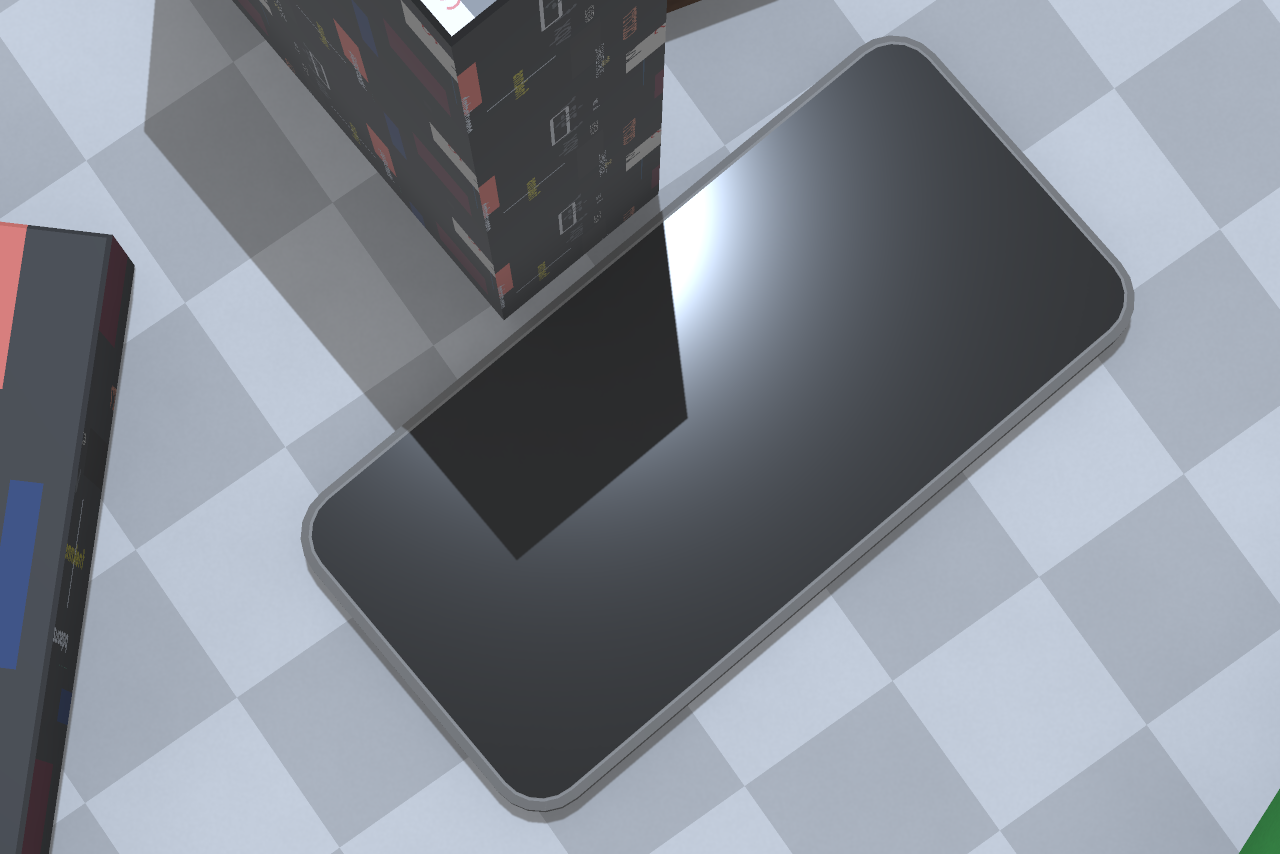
Q1. From where this photo was taken, how far away is the phone located at x=716, y=422? (Unit: cm) Answer in a sentence.
A1. Judging by eye, the phone located at x=716, y=422 is 55.3 centimeters from the camera.

Q2. What is the direct line distance between the point at x=653, y=198 and the phone located at x=716, y=422? (Unit: cm) Answer in a sentence.
A2. From the point at x=653, y=198 to the phone located at x=716, y=422 it is 4.3 centimeters.

Q3. How far is the point at x=803, y=358 from the point at x=230, y=802? (Unit: cm) Answer in a sentence.
A3. The distance from the point at x=803, y=358 to the point at x=230, y=802 is 12.4 centimeters.

Q4. Camera distance of the point at x=526, y=603? (Unit: cm) Answer in a sentence.
A4. Judging by eye, the point at x=526, y=603 is 54.8 centimeters from the camera.

Q5. How far back from the lens is the point at x=318, y=24? (Unit: cm) Answer in a sentence.
A5. The point at x=318, y=24 lies at roughly 49.0 centimeters from the camera.

Q6. Checking: how far is the point at x=653, y=198 from my camera right now? (Unit: cm) Answer in a sentence.
A6. The image puts the point at x=653, y=198 at a depth of 56.8 centimeters.

